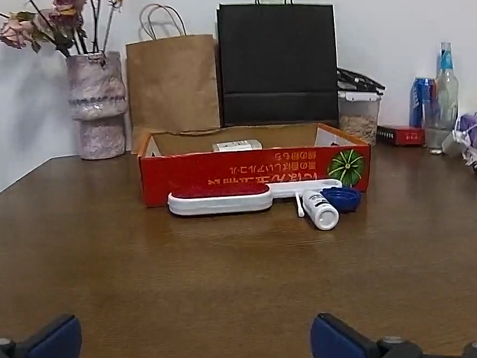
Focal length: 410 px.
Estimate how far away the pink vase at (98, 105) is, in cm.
91.5
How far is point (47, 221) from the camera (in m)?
0.539
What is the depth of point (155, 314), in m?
0.318
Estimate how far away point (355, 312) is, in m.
0.298
